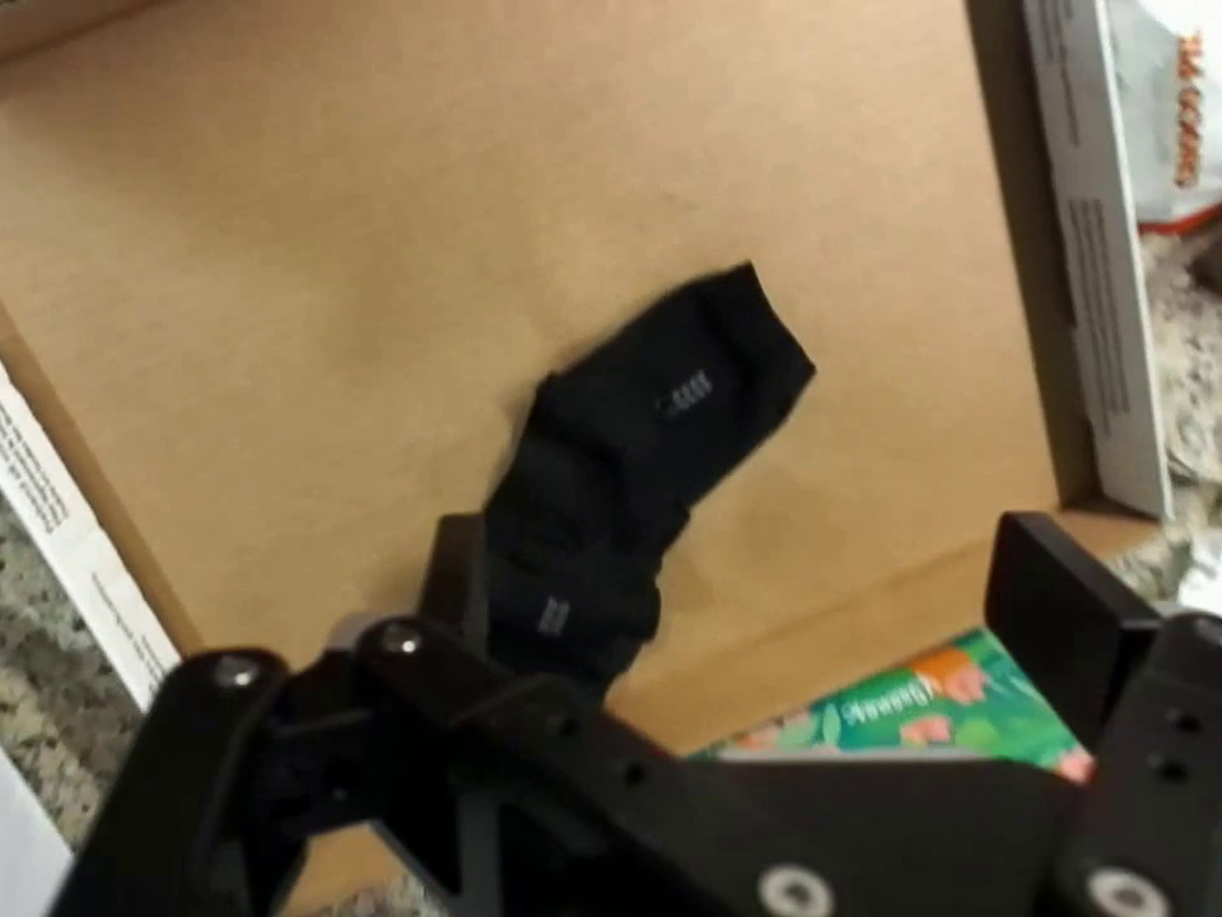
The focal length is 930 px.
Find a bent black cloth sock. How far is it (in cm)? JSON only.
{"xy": [619, 470], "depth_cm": 35.4}
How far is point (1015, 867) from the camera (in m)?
0.082
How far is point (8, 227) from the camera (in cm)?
31.5
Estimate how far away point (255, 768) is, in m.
0.096
